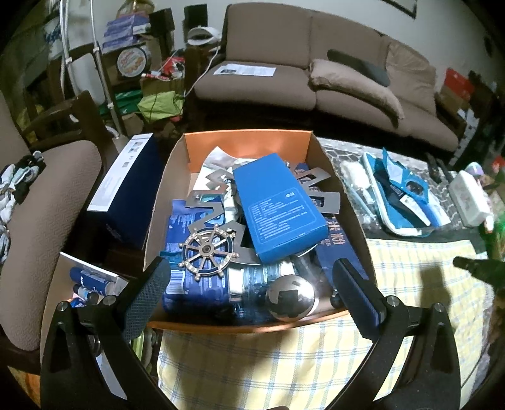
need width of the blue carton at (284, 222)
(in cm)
roughly 7.4 centimetres
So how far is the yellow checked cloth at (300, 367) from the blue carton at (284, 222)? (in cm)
Close to 19.4 centimetres.
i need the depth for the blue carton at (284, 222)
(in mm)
That's 198 millimetres.
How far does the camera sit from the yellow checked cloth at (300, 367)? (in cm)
Depth: 17.8 centimetres.
